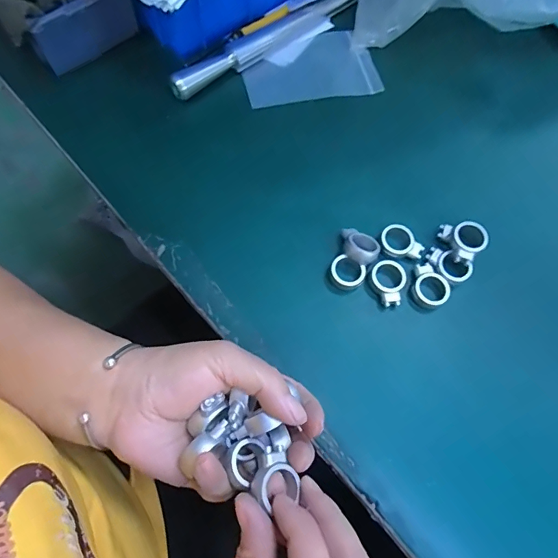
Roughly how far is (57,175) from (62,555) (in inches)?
49.67

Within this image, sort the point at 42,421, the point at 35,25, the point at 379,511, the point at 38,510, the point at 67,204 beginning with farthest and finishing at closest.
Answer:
the point at 67,204
the point at 35,25
the point at 379,511
the point at 42,421
the point at 38,510

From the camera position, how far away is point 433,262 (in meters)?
0.318

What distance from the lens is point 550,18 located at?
1.138ft

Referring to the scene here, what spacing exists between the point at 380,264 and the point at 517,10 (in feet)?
0.753

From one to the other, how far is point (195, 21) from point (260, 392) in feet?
1.055

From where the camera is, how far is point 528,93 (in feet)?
1.335

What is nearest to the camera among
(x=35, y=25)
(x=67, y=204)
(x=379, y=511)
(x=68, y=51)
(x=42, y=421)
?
(x=42, y=421)

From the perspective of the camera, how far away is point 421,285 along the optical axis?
315 mm

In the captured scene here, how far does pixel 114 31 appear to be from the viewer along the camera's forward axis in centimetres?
37.9

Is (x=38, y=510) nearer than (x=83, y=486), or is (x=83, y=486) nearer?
(x=38, y=510)

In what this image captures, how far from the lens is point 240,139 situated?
1.238ft

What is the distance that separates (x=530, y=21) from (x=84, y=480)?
470mm

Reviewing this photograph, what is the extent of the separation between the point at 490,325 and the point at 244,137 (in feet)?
0.910

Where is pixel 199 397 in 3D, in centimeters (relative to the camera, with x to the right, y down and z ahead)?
(-4.2, 6.3, 22.2)

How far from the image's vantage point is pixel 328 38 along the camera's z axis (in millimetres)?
403

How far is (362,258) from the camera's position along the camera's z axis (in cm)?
31.1

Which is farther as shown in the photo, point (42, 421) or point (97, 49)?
point (97, 49)

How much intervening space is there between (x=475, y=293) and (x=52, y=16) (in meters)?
0.421

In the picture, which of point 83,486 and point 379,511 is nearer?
point 83,486

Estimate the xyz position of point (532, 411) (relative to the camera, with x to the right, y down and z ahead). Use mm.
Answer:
(216, 113, 355)

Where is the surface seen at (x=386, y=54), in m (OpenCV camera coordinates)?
(0.102, -0.213, 0.396)

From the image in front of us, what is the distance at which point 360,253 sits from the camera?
31.0 centimetres
